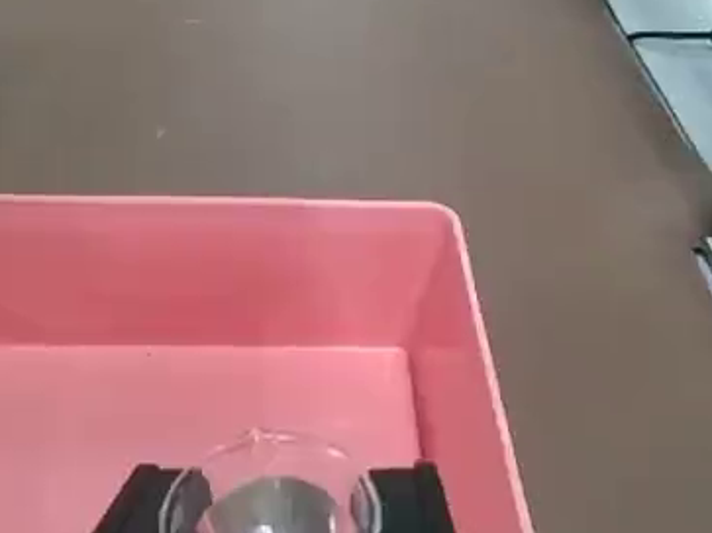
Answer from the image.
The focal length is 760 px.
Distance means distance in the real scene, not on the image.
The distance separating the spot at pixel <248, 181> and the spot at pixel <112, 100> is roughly 6 inches.
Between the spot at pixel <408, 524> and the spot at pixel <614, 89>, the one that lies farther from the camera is the spot at pixel <614, 89>.
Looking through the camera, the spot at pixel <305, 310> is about 16 inches away.
